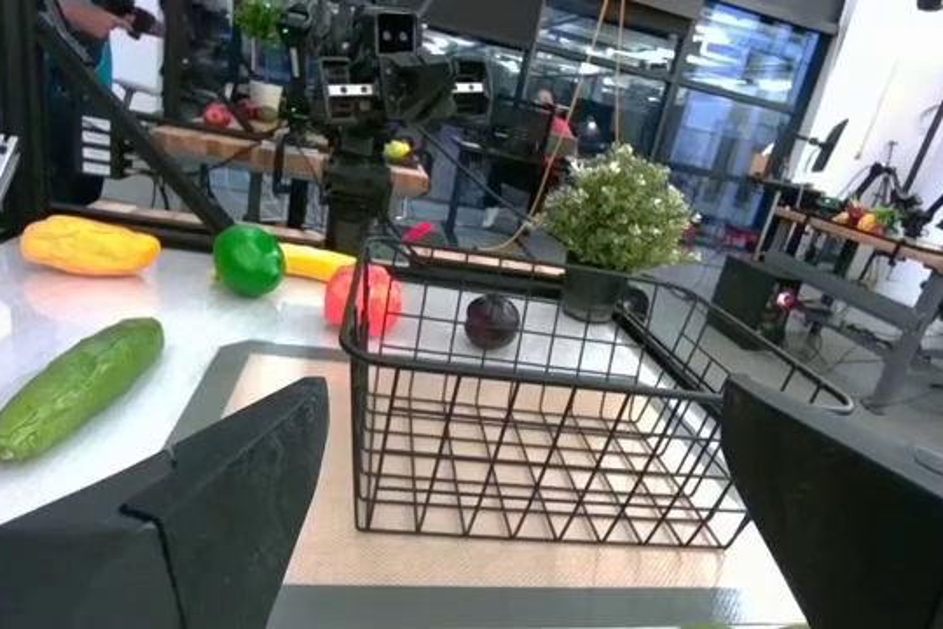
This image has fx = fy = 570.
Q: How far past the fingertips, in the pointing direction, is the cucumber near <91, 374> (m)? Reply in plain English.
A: Along the gripper's pointing direction, the cucumber near <91, 374> lies ahead of the fingertips by 0.222 metres.
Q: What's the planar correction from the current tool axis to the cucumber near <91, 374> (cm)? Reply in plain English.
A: To line the gripper up with the cucumber near <91, 374> in its own frame, it should move 25.8 centimetres to the left and 10.8 centimetres down.
